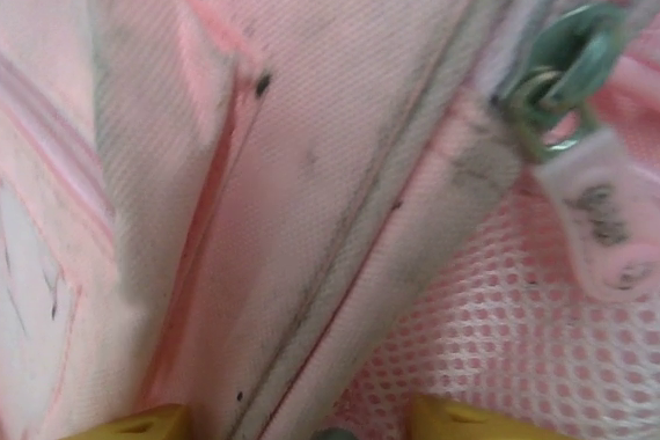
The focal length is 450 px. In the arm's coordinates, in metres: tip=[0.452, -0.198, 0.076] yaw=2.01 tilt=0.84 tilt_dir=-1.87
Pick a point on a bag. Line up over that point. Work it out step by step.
Bag: pixel (273, 233)
Going straight down, the gripper lands at: (296, 417)
Offset right in the image ≈ 0.011 m, after correcting for the viewing angle (in raw pixels, the point is left of the landing spot)
Offset up in the image ≈ 0.037 m
Image right, in the arm's axes = (cos(yaw), sin(yaw)) = (cos(2.01), sin(2.01)) = (-0.425, 0.905)
Image up, in the arm's axes = (-sin(yaw), cos(yaw)) = (-0.905, -0.425)
Move = offset right × image right + offset up × image up = 0.011 × (-0.425, 0.905) + 0.037 × (-0.905, -0.425) = (-0.038, -0.006) m
New position = tip + move = (0.452, -0.198) + (-0.038, -0.006) = (0.414, -0.204) m
Length of the move = √((-0.038)² + (-0.006)²) = 0.038 m
Already lined up (within 0.02 m)? 0.038 ≥ 0.02, so no
